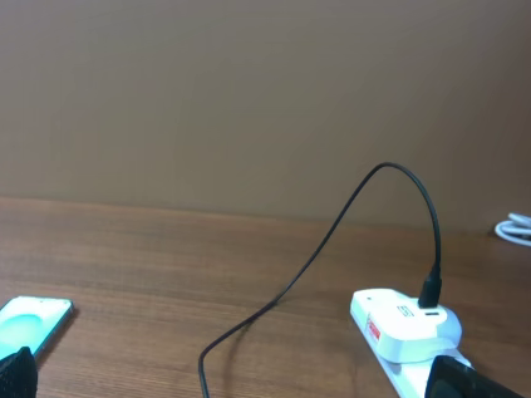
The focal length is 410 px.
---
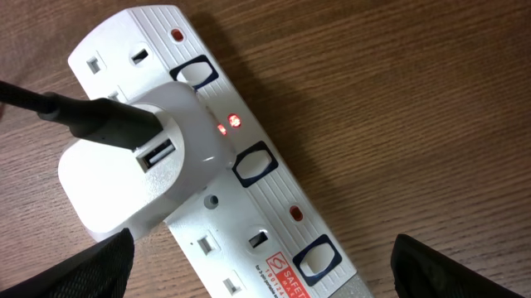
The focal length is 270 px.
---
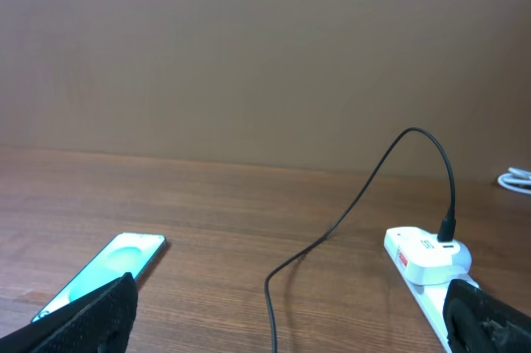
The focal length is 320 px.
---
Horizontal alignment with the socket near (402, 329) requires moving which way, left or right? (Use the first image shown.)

right

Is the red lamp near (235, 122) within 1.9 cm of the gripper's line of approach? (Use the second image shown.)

no

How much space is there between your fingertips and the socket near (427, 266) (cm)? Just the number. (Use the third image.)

25.6

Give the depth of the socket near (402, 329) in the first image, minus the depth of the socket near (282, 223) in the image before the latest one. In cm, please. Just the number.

18.8

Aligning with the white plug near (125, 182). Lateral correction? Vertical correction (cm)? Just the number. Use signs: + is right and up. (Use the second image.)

-5.2, 1.7

